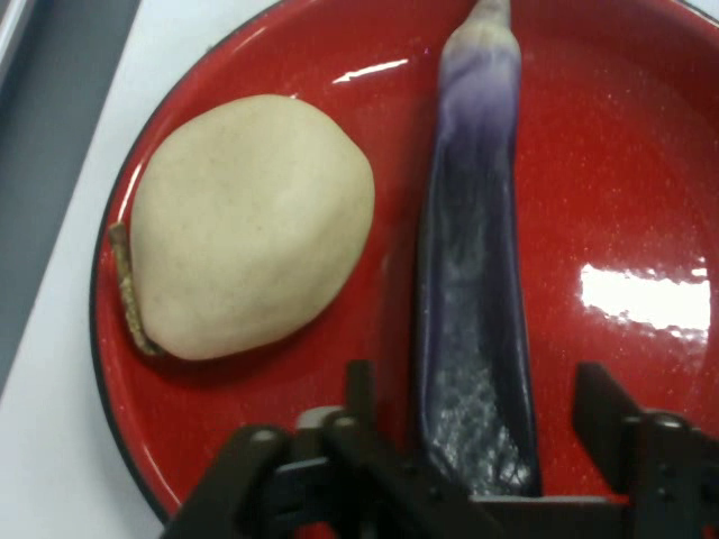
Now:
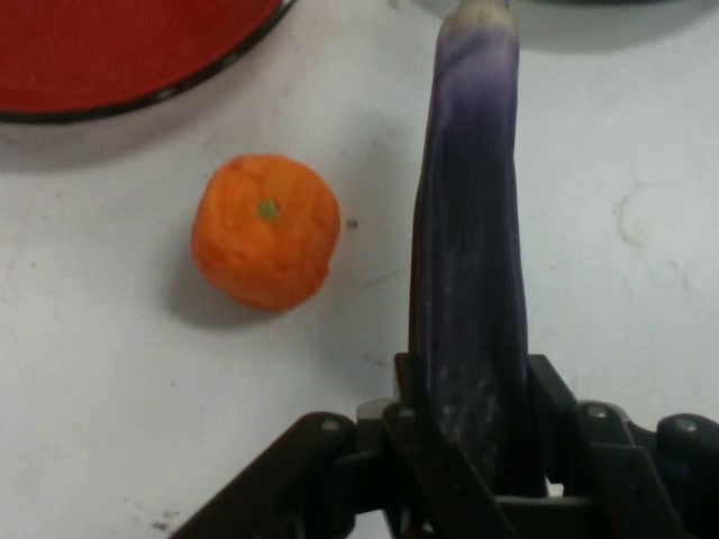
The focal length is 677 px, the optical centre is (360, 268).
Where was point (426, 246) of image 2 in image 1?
moved
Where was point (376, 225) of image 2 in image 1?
out of view
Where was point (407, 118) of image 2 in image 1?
out of view
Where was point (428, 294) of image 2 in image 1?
moved
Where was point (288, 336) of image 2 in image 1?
out of view
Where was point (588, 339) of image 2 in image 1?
out of view
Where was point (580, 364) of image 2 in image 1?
out of view
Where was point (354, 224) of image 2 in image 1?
out of view
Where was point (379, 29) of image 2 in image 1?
out of view
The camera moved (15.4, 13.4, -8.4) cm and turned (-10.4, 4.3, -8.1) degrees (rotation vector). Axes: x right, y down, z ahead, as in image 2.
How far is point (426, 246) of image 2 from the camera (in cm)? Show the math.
Match in image 1: it moved, so can't triangulate
Estimated depth ≈ 18.6 cm
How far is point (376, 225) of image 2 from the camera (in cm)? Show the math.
Match in image 1: out of view, so can't triangulate
Estimated depth ≈ 30.2 cm
